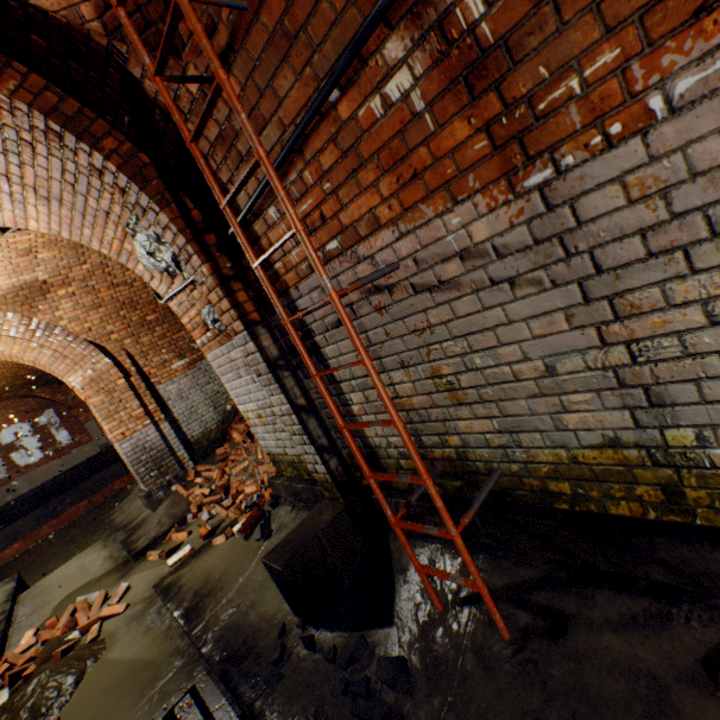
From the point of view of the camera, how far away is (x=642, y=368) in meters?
1.39

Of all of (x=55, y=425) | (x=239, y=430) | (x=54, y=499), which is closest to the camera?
(x=239, y=430)

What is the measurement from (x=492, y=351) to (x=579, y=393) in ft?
1.31

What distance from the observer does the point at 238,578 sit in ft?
12.6

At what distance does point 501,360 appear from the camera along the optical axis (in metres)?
1.77

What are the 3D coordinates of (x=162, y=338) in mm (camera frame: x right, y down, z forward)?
(-4152, -472, 8040)

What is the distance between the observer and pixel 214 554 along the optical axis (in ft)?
14.9

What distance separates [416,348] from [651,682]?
1645mm

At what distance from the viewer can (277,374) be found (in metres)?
2.89

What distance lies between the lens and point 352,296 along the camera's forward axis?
2.22 m

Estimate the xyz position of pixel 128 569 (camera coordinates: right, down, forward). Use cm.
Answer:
(-349, 316, 586)

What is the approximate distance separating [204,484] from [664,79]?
809cm

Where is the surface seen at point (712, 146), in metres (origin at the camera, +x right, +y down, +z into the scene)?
(0.96, -0.58, 1.01)

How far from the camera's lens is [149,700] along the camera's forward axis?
10.3ft

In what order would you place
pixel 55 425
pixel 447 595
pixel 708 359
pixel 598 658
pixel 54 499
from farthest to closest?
pixel 55 425
pixel 54 499
pixel 447 595
pixel 598 658
pixel 708 359

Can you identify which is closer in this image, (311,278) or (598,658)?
(598,658)

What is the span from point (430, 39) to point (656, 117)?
78 cm

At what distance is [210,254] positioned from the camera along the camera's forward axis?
8.96 ft

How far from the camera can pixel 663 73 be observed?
1006mm

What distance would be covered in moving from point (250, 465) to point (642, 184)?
6846 mm

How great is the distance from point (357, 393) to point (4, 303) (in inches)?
263

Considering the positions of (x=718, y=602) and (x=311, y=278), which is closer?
(x=718, y=602)

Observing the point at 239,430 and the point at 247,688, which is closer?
the point at 247,688
